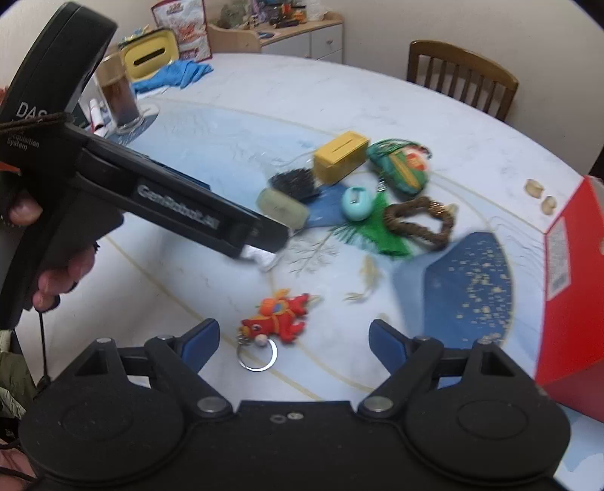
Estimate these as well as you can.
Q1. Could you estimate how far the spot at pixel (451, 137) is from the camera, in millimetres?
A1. 371 mm

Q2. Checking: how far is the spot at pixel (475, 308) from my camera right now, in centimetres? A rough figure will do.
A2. 22 cm

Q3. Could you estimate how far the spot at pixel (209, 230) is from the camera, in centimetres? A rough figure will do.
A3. 12 cm

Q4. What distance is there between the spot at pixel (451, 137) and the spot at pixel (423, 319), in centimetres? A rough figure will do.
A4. 32 cm

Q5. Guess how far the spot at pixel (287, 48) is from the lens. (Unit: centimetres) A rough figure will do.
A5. 74 cm

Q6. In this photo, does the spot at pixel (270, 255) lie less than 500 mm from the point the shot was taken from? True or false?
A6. True

